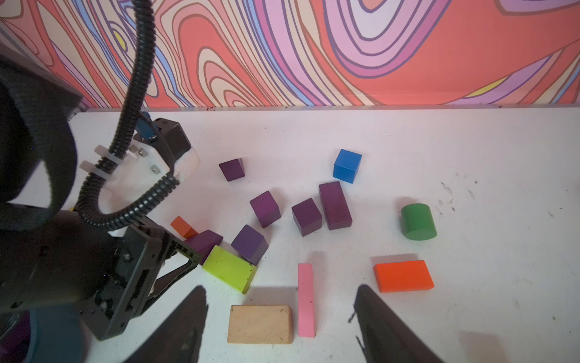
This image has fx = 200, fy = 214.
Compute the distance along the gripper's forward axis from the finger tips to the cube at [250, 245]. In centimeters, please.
Close to 12.2 centimeters.
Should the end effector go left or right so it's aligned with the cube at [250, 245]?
Left.
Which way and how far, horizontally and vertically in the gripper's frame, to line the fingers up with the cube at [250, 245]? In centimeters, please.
In gripper coordinates, pointing the fingers straight at the cube at [250, 245] calls for a shift of 3.6 centimeters to the left and 8.3 centimeters down.
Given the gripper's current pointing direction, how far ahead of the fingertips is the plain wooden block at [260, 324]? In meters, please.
Around 0.055 meters to go.
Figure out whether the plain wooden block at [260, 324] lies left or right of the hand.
Left, as far as I can tell.
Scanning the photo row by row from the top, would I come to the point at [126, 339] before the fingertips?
No.
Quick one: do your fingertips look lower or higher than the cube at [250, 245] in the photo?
In the photo, the fingertips appear lower than the cube at [250, 245].
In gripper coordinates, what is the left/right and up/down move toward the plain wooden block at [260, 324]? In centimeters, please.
Go 1.9 centimeters to the left and 11.4 centimeters down.
